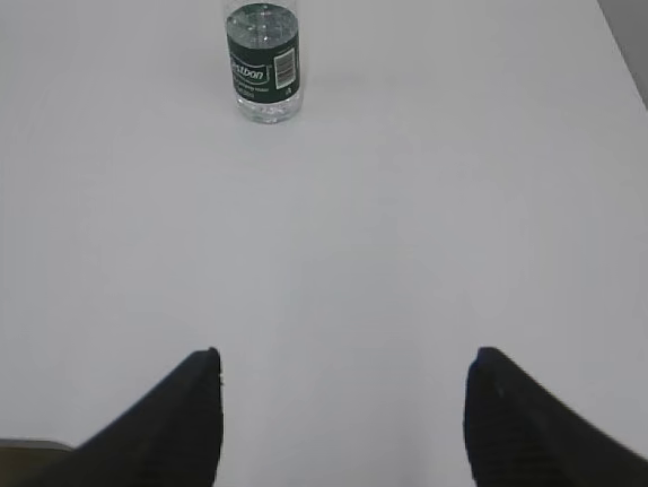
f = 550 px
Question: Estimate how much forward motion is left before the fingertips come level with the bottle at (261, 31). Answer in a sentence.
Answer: Along the gripper's pointing direction, the bottle at (261, 31) lies ahead of the fingertips by 0.354m.

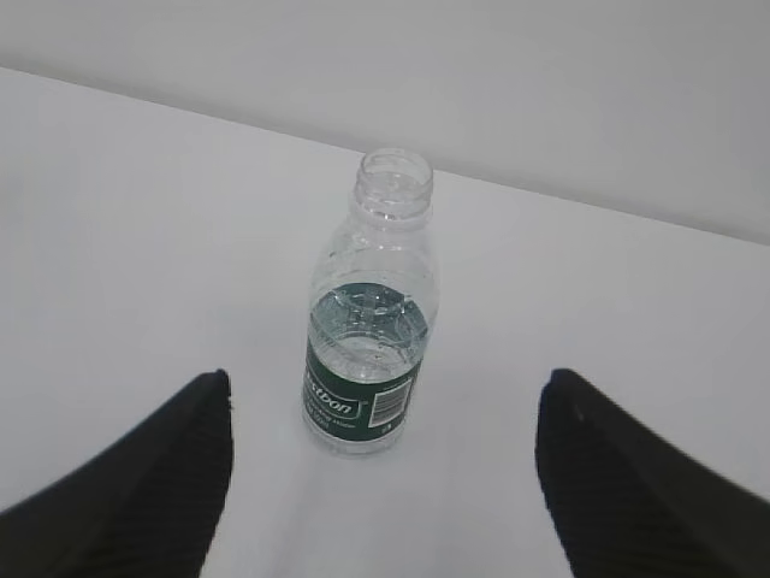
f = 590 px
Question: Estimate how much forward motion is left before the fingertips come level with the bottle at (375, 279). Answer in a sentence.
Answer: Along the gripper's pointing direction, the bottle at (375, 279) lies ahead of the fingertips by 0.124m.

